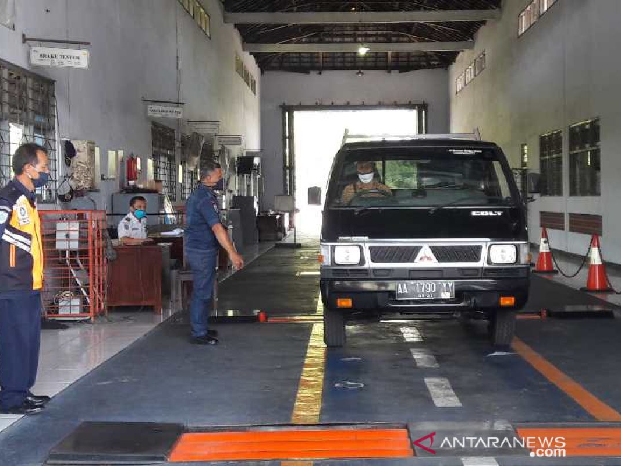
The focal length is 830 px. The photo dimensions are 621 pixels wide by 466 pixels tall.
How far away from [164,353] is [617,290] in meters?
7.61

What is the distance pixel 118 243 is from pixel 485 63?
23754 mm

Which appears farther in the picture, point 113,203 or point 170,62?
point 170,62

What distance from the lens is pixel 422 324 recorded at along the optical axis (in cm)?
978

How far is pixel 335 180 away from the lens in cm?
803

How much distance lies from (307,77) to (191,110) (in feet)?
66.5

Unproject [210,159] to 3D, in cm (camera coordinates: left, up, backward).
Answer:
(321, 237, -2686)

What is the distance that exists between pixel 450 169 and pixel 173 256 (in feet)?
22.4

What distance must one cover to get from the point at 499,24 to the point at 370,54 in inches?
521

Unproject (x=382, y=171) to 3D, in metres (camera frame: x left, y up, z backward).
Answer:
(-0.69, 0.59, -8.05)

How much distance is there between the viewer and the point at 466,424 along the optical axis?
5.21 metres

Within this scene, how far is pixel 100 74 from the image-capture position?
561 inches

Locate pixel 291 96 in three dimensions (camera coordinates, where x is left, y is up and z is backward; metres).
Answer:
(0.97, 7.06, -43.37)

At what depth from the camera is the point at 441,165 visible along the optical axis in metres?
8.05

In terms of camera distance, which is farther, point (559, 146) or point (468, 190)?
point (559, 146)

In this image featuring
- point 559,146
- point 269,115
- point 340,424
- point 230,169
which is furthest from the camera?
point 269,115

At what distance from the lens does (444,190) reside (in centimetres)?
789

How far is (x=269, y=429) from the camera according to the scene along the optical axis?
5228mm

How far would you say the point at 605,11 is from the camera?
1634 cm

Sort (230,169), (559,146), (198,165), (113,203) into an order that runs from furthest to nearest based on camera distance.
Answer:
(230,169) → (198,165) → (559,146) → (113,203)

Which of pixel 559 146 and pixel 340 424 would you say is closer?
pixel 340 424

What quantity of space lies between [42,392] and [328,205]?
302cm

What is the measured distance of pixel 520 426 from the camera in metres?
5.19
